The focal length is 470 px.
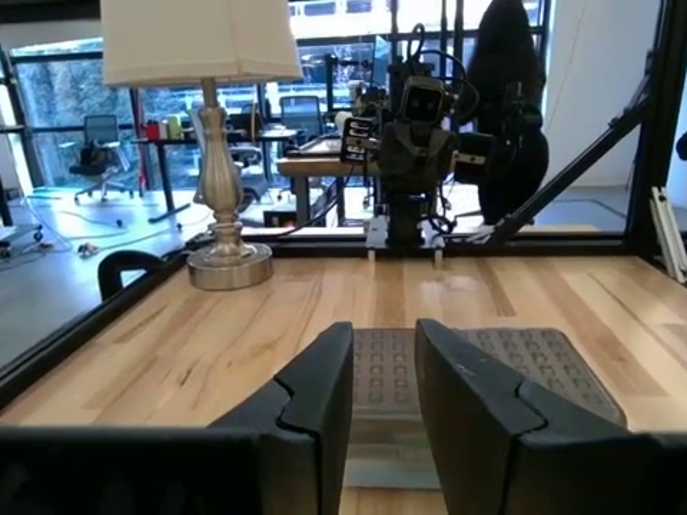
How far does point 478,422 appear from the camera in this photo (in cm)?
6.7

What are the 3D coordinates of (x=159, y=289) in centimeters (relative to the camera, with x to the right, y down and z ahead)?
(-26.7, 4.7, 67.2)

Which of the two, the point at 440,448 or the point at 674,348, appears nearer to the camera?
the point at 440,448

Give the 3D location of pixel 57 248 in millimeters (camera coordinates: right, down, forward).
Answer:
(-2278, -74, 3676)

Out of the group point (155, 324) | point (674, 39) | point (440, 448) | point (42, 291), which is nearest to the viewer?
point (440, 448)

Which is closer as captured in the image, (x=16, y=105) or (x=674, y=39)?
(x=674, y=39)

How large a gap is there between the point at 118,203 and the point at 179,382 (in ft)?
16.355

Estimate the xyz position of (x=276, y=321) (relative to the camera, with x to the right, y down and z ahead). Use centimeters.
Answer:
(-8.0, 7.7, 55.9)

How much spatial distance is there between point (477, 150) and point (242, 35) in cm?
31.2

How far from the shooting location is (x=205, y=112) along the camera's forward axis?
62.8 centimetres

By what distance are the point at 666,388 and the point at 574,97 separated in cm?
449.3

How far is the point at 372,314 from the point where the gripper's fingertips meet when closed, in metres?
0.463

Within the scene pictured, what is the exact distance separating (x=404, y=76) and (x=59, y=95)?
5112 millimetres

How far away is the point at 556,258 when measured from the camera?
28.79 inches

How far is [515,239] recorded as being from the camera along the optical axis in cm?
78.1

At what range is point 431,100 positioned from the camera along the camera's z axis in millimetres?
575

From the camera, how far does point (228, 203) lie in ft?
2.198

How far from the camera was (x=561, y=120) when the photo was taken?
14.005 ft

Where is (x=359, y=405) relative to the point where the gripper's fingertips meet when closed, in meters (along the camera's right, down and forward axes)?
(0.000, 0.074, 0.183)

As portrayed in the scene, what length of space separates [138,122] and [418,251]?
4.389m

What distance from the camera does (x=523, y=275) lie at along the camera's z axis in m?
0.669

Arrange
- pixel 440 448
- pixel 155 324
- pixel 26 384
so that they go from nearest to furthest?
1. pixel 440 448
2. pixel 26 384
3. pixel 155 324

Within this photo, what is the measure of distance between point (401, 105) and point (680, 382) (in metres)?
0.421

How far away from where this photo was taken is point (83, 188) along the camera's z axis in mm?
4812

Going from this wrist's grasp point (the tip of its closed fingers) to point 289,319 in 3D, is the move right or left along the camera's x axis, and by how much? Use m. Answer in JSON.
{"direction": "left", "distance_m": 0.075}

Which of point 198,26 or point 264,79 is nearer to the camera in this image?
point 198,26

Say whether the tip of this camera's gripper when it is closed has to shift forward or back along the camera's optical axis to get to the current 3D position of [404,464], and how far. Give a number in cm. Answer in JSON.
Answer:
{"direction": "forward", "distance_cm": 18.8}
